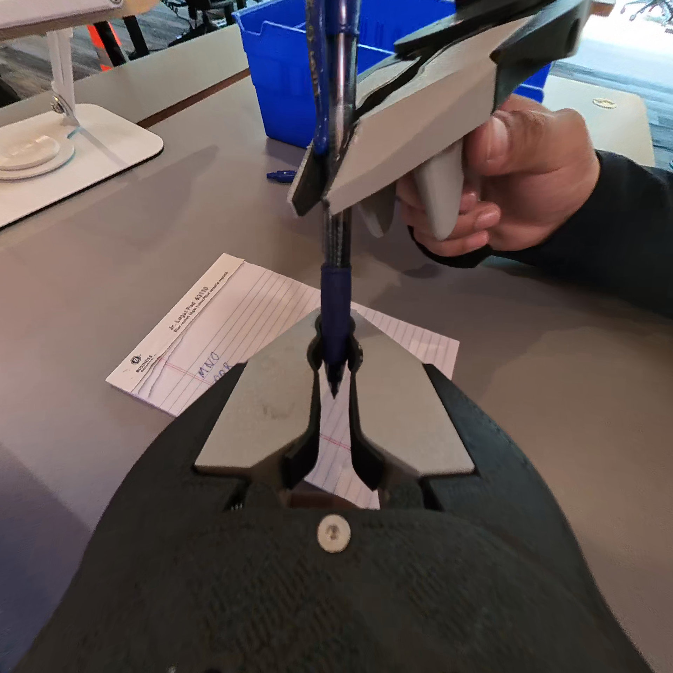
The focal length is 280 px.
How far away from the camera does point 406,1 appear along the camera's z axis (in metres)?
0.34

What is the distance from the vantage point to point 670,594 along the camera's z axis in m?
0.14

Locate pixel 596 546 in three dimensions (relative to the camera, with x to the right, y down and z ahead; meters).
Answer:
(0.138, 0.112, 0.150)

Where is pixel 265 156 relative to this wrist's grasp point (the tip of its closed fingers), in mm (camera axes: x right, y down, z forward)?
(-82, -195, 175)

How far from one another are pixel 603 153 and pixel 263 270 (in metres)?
0.25

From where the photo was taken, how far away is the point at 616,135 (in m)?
0.40

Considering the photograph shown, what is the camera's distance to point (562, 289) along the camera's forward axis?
0.813 ft

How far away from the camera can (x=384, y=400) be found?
8.2 centimetres

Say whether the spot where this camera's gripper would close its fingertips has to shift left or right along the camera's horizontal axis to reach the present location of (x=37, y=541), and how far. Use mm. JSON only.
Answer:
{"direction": "left", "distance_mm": 147}

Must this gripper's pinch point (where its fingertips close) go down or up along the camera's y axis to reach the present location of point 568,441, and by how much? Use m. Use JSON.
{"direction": "down", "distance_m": 0.080}

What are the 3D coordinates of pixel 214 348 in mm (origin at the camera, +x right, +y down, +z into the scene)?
(-85, 8, 197)

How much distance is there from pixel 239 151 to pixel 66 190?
0.17 meters

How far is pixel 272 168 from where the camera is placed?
1.033 feet

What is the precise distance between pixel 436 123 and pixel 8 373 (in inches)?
10.77

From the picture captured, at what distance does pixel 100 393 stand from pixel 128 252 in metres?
0.13

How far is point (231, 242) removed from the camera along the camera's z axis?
253 mm

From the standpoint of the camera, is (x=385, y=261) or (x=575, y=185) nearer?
(x=575, y=185)

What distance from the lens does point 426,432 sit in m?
0.07

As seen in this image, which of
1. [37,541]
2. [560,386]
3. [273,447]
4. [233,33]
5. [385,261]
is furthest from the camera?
[233,33]

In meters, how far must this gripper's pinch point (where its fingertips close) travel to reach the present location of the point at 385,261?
0.12

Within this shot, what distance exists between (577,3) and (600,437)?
21.3cm

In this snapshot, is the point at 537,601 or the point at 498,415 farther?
the point at 498,415

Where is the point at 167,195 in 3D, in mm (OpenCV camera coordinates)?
(-169, -140, 281)

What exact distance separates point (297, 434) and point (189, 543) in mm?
30

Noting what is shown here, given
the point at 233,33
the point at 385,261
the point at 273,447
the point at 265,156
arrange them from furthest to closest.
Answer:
the point at 233,33, the point at 265,156, the point at 385,261, the point at 273,447

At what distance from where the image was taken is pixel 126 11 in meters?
0.23

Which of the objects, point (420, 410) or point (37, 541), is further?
point (37, 541)
